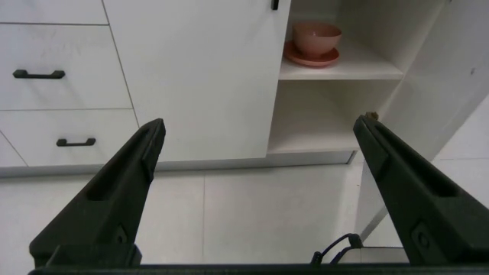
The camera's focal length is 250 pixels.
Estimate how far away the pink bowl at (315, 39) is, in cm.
68.5
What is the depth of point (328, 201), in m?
0.85
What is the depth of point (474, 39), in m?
0.53
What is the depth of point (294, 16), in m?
1.01
